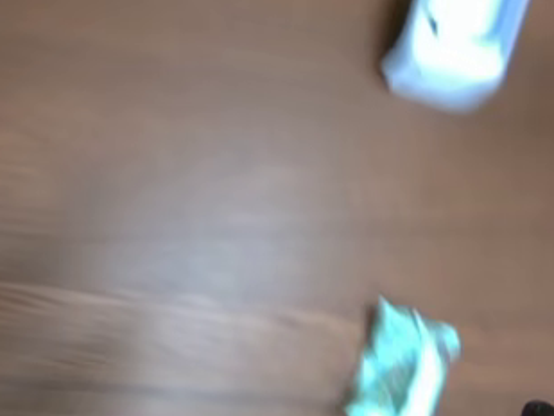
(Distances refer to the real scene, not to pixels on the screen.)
Please give distance of pixel 440,341 from pixel 497,350. Round it. Approx. 8 cm.
Would you say pixel 18,327 or pixel 284,135 is farther from the camera? Pixel 284,135.
Please verify whether the lens is less than 100 cm from pixel 416,0. Reply YES or NO. YES.
Straight-line distance, pixel 49,375 to pixel 416,0? Round it. Approx. 44 cm.
What's the z-distance of pixel 497,350 from the camera? Round it. Approx. 55 cm.
